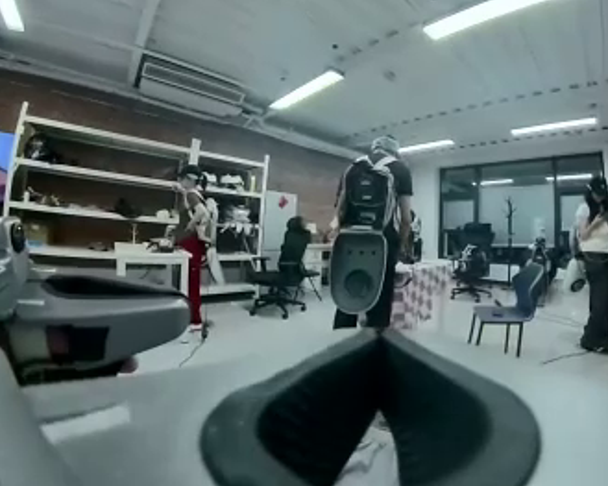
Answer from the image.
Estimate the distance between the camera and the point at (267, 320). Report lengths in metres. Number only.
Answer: 3.28
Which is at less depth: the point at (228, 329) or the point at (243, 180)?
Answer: point at (228, 329)
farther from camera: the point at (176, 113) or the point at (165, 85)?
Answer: point at (176, 113)
